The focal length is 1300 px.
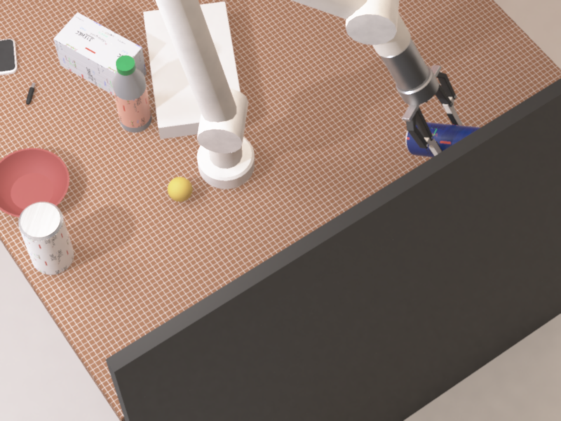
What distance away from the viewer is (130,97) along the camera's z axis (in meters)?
2.05

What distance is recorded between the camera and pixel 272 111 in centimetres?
216.0

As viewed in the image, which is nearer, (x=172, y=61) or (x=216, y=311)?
(x=216, y=311)

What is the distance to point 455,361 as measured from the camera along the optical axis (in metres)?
2.47

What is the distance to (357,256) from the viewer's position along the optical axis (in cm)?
175.0

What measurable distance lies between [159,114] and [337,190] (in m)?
0.32

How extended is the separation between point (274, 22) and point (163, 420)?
788mm

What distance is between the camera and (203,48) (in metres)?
1.80

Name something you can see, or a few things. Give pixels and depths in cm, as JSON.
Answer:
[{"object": "bowl", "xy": [31, 179], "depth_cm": 209.4}, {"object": "box", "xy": [95, 51], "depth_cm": 212.8}]

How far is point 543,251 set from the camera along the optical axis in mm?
2270

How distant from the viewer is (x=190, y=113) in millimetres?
2117

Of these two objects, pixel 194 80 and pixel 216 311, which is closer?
pixel 216 311

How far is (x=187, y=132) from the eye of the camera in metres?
2.13

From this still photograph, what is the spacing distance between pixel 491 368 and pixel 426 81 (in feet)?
3.11

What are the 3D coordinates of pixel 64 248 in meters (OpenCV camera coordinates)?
(-0.328, 0.058, 1.967)

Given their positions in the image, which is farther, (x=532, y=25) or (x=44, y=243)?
(x=532, y=25)

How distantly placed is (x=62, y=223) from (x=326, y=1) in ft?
1.72

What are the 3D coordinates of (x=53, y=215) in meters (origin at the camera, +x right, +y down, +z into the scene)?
(-0.337, 0.008, 1.927)
